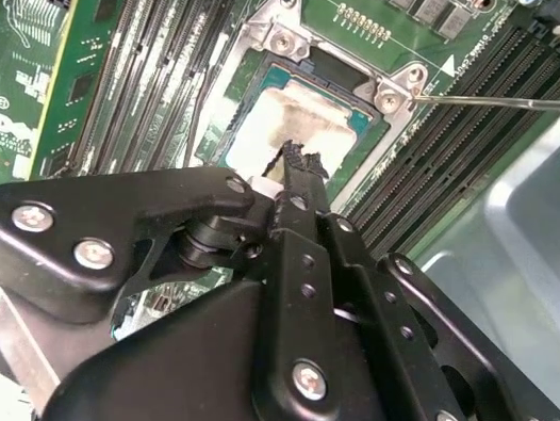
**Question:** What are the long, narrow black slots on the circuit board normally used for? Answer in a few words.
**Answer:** Holding memory modules

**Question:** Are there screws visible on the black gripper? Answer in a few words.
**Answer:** Yes, several screws.

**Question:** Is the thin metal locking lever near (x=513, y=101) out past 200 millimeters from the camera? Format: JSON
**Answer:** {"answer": false}

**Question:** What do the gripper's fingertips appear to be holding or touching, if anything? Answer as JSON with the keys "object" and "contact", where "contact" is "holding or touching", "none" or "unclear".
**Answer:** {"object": "square metal-topped processor", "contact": "unclear"}

